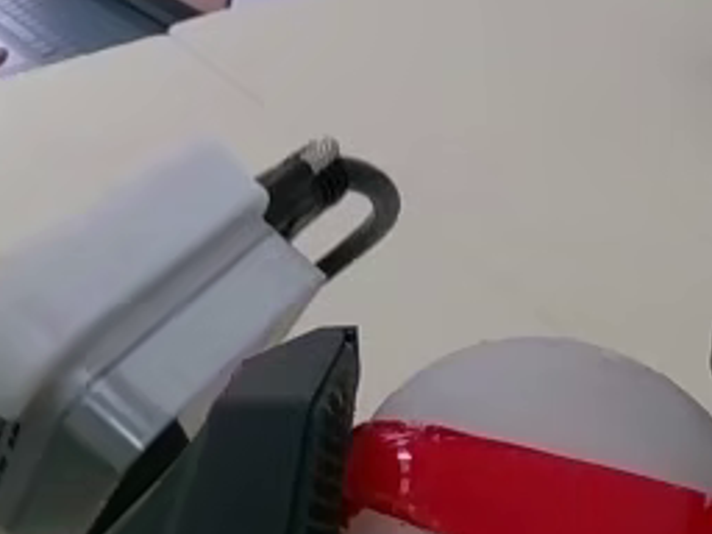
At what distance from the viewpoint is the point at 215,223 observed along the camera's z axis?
5.51 inches

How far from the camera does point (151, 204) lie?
14.0 cm

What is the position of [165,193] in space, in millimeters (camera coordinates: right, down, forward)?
(-24, -9, 141)

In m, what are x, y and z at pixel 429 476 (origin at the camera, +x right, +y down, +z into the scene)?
(0.006, 0.016, 0.081)

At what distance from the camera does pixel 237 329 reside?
0.454ft

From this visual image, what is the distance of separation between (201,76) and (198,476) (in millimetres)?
639

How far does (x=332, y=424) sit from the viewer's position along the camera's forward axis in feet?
0.27

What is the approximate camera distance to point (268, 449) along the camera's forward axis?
73 mm

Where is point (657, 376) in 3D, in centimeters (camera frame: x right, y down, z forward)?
(2.5, 0.9, 8.9)

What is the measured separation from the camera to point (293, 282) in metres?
0.14

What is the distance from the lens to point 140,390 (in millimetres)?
130

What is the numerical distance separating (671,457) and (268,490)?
0.103ft

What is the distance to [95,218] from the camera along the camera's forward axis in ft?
0.45

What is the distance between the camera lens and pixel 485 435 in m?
0.08
